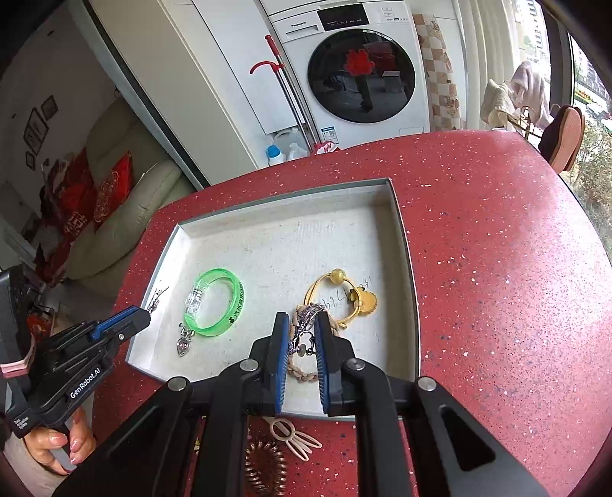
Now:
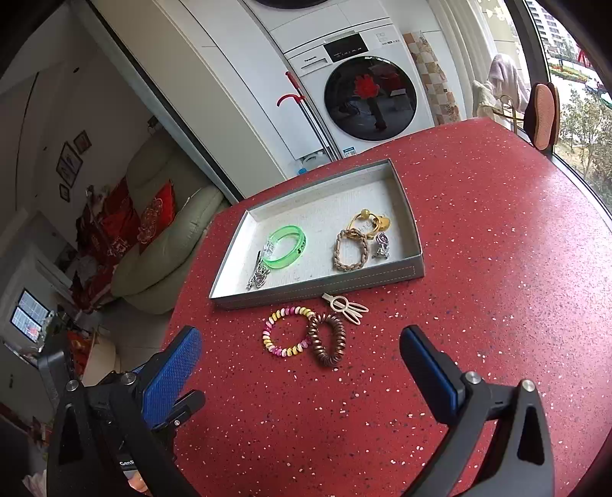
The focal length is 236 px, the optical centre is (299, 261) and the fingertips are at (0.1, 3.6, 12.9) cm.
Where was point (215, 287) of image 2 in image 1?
[131, 345]
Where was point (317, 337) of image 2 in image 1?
[250, 467]
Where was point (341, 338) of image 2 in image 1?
[281, 473]
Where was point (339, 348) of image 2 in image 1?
[278, 483]
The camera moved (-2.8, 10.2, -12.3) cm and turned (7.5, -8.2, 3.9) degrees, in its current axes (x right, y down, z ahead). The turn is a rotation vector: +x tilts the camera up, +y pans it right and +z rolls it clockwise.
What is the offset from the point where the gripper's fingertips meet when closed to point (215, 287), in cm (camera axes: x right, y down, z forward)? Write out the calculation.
Match in image 1: (131, 345)
Lens distortion: too large to triangulate
Estimated depth ≈ 34.3 cm
Right of the camera ≈ -12.9 cm
Down from the camera ≈ 3.9 cm
Offset = (right, down, depth) - fingertips = (-12.9, 3.9, 34.3) - (0.1, 3.6, 12.9) = (-13.0, 0.3, 21.4) cm
Between the fingers? no
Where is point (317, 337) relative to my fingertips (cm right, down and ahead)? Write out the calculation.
Match in image 1: (250, 467)
Lens distortion: too large to triangulate
Estimated depth ≈ 23.1 cm
Right of the camera ≈ 1.8 cm
Down from the camera ≈ 7.7 cm
Offset = (right, down, depth) - fingertips = (1.8, 7.7, 23.1) - (0.1, 3.6, 12.9) = (1.7, 4.1, 10.2) cm
Between the fingers? no
